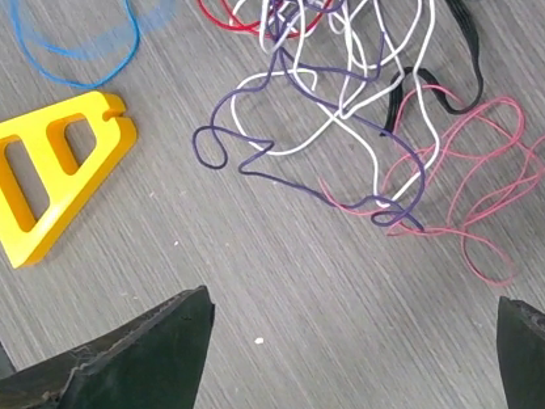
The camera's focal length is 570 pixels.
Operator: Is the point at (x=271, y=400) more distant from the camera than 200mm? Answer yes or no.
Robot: yes
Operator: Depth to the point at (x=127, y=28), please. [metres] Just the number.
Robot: 0.376
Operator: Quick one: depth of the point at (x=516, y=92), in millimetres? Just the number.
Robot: 275
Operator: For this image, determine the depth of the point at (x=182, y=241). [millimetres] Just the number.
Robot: 368
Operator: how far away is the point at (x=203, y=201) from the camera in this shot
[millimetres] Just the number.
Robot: 359
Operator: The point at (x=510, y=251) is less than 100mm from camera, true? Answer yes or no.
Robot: no
